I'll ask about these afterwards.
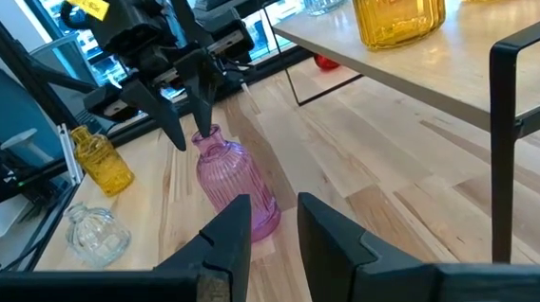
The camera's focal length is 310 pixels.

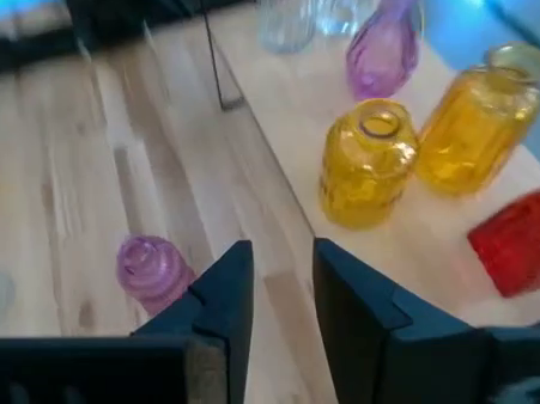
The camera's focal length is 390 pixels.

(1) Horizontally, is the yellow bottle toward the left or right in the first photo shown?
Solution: left
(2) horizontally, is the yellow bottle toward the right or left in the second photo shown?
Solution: right
